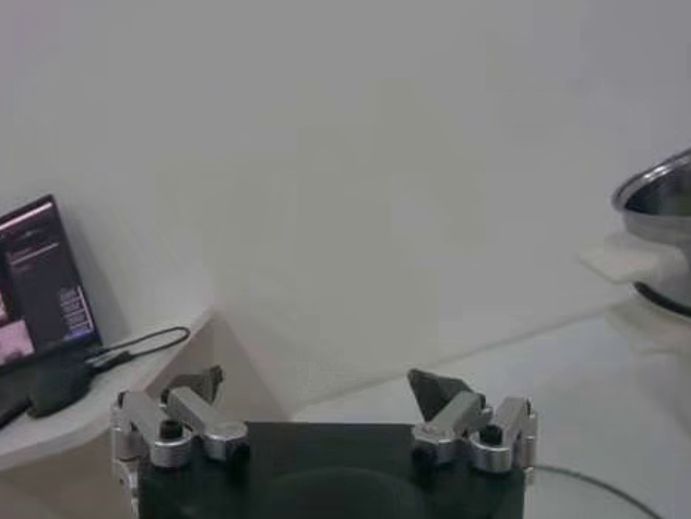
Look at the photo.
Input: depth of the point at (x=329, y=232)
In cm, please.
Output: 73.1
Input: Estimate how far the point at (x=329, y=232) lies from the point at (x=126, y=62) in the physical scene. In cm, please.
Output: 39.6
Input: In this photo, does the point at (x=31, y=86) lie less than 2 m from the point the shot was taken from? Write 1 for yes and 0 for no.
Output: 1
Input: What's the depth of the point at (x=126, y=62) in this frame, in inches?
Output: 27.2
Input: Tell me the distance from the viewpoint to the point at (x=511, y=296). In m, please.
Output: 0.738
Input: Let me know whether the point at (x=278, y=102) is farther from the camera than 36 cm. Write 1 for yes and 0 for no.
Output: 1
